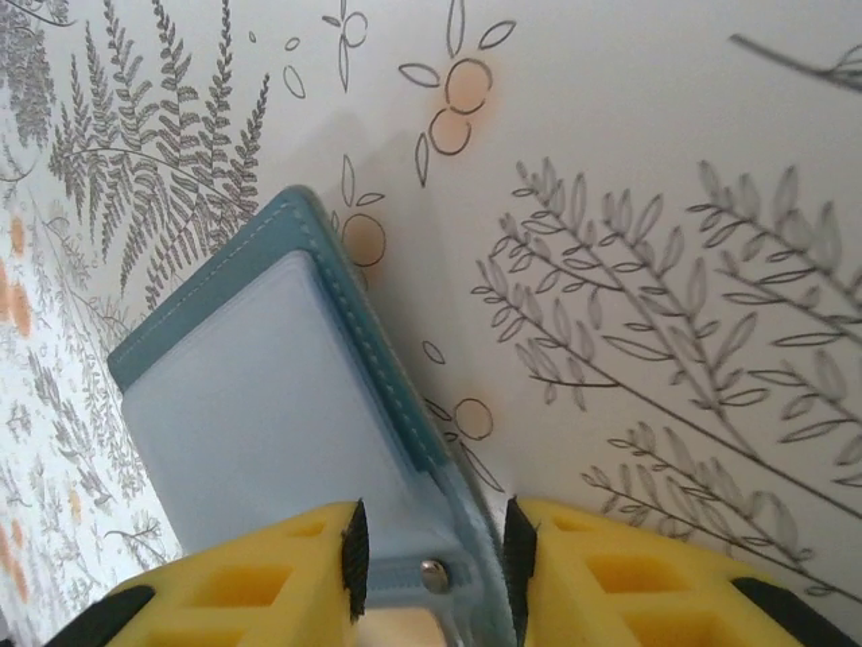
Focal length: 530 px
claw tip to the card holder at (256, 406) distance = 5 centimeters
